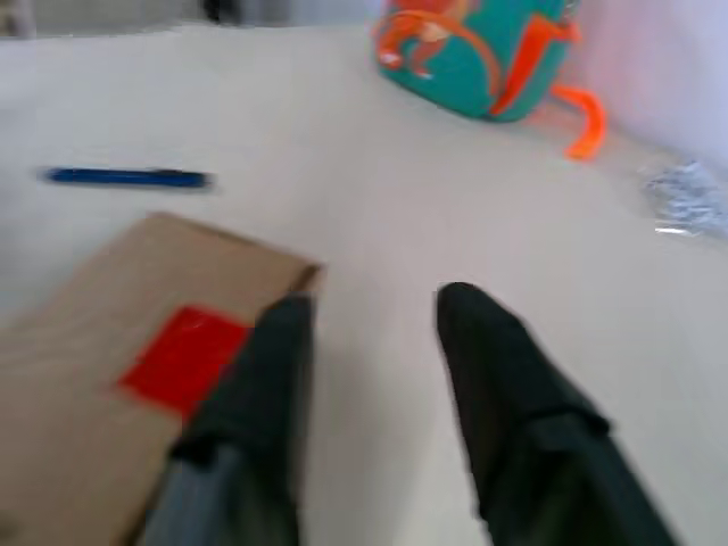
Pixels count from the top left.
Query: What's the depth to point (395, 530)? No need to be exact.
Result: 0.18 metres
Query: What's the depth to point (280, 307)? No need to be exact.
Result: 0.08 metres
Query: What's the depth to point (433, 24)? No need to be exact.
Result: 0.54 metres
Query: What's the depth to point (497, 350)? No need to be exact.
Result: 0.07 metres
